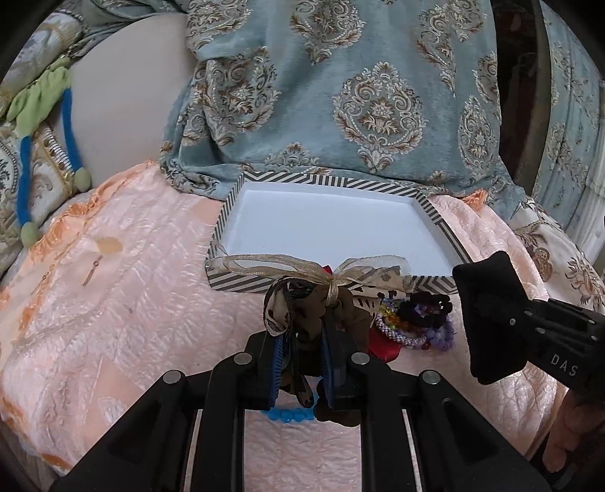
Estimate how far from the lens point (340, 364) is.
Answer: 7.1 cm.
Depth reading at point (263, 121)?
Answer: 41.2 cm.
Between point (263, 121) and point (369, 193), what's the distance?
Answer: 25.6 cm.
Point (430, 142) — depth?
Answer: 42.5 cm.
Say the depth of point (241, 135).
Answer: 42.6 cm.
how far away is point (253, 190) from the camera in this shot
Answer: 38.9 cm.
Judge whether point (369, 193) lies more than 30 cm away from the camera.
Answer: Yes.
What's the camera depth reading for point (193, 214)?
Answer: 32.2 cm.
